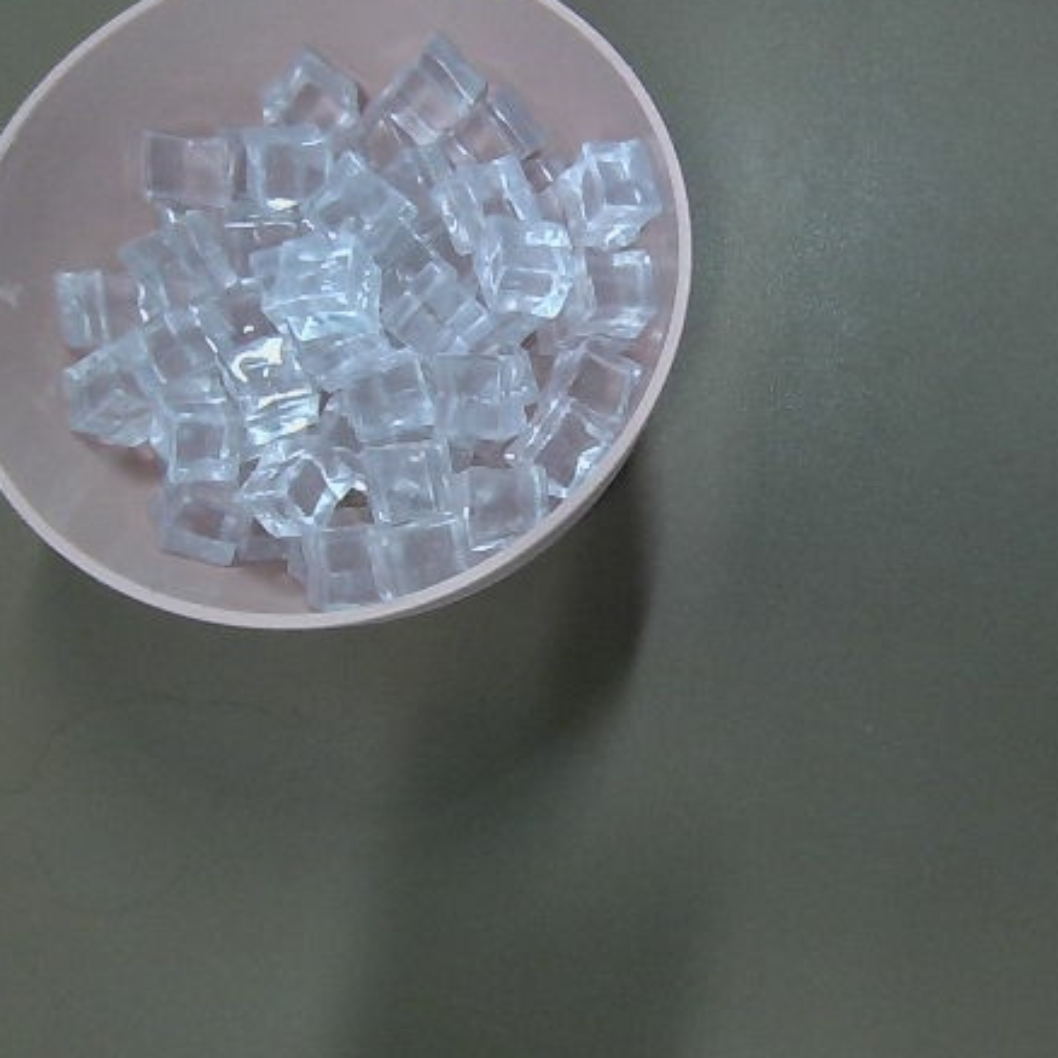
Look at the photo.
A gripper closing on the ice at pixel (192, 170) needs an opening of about 2.8 cm.
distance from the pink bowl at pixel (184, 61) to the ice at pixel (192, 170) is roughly 3.1 cm
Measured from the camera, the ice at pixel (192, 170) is 34.6 cm away.
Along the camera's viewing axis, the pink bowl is 33.6 cm out.
